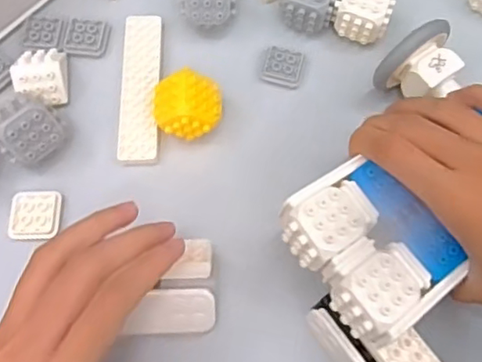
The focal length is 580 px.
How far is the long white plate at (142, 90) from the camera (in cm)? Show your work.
Opposite edges: (142, 15), (136, 164)
Real size ~ 9.6 cm
Size in pixels = sqrt((142 - 136)**2 + (164 - 15)**2) = 149 px
Depth = focal length * real size / size in pixels = 580 * 9.6 / 149 = 37.4 cm
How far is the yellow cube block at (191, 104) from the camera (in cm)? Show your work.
Opposite edges: (187, 67), (187, 141)
Real size ~ 4.5 cm
Size in pixels = 141 - 67 = 74 px
Depth = focal length * real size / size in pixels = 580 * 4.5 / 74 = 35.3 cm
